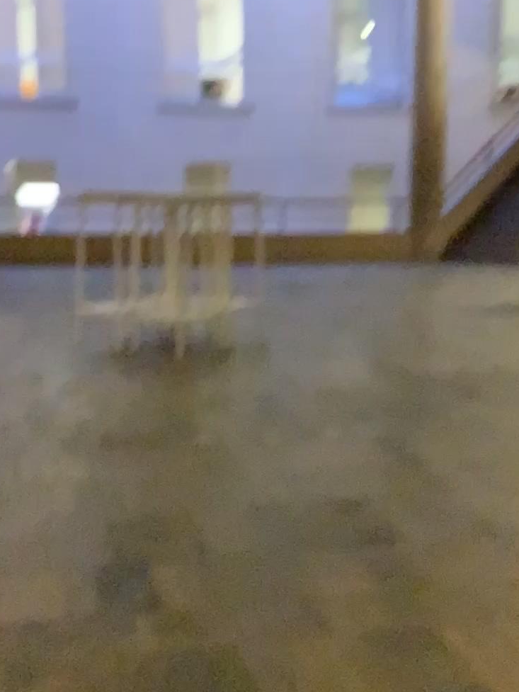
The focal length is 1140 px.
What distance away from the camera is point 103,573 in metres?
3.96

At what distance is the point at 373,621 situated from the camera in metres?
3.53

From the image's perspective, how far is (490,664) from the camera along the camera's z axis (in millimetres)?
3212

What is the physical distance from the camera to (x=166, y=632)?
3.45 m

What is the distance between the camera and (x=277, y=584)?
3.86 meters

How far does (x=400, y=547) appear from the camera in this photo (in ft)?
13.9

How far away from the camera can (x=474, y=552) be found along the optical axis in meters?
4.16
